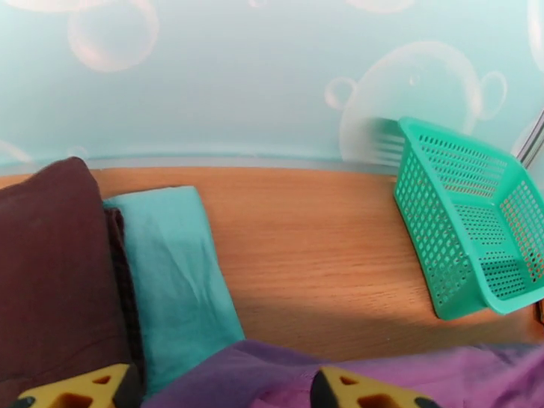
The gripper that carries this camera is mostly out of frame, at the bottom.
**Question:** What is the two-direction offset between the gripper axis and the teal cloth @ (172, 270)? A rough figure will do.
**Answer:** Left: 47 mm, down: 62 mm.

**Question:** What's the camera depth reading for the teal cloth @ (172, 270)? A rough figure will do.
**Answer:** 254 mm.

